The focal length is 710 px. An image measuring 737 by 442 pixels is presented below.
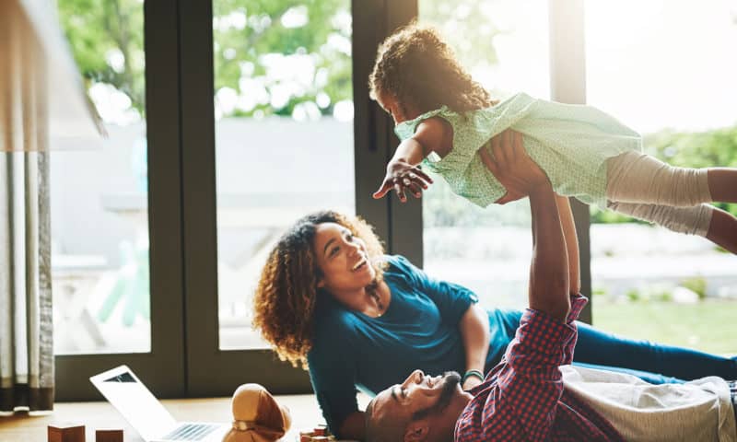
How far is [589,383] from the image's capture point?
145 centimetres

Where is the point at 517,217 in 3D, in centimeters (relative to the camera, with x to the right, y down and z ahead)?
(56, -1, 265)

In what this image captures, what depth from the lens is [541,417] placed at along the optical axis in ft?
4.11

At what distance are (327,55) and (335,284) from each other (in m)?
1.02

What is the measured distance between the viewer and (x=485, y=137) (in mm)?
1462

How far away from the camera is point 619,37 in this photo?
111 inches

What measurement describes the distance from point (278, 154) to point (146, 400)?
40.2 inches

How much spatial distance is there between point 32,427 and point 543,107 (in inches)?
67.9

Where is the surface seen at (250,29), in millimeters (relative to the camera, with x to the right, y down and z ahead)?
(-423, -686, 2535)

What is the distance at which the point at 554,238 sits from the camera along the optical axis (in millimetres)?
1280

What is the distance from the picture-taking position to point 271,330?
6.20 feet

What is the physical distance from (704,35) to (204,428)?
285 cm

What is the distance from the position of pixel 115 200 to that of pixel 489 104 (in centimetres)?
152

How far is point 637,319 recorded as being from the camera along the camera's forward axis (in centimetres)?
520

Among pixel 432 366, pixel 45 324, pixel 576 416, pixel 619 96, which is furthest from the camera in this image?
pixel 619 96

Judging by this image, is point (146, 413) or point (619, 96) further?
point (619, 96)

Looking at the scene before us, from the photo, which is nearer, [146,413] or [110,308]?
[146,413]

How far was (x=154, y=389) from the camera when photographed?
2500 mm

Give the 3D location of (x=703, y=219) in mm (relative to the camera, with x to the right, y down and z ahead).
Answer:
(719, -3, 1523)

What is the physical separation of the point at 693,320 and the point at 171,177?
4003 mm

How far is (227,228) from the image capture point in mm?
2592

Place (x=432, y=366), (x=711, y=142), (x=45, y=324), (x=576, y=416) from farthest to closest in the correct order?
(x=711, y=142) > (x=45, y=324) > (x=432, y=366) > (x=576, y=416)
